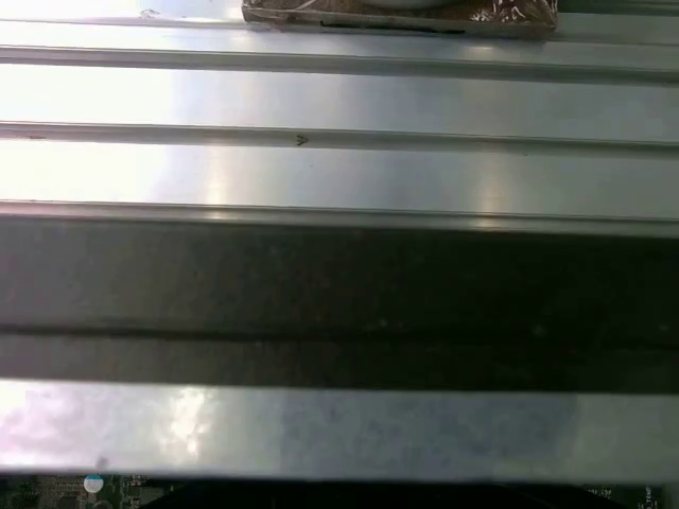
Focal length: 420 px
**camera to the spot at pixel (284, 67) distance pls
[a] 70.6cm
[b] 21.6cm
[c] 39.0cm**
[b]

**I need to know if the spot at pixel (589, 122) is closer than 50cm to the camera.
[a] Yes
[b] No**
[a]

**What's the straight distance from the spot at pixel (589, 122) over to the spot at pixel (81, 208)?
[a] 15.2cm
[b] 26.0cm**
[b]

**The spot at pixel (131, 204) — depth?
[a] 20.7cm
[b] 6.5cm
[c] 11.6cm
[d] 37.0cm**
[a]

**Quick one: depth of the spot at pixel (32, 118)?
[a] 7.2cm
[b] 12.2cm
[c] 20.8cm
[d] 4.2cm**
[c]

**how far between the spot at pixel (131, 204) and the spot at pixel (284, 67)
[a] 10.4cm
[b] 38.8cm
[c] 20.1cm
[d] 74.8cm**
[a]

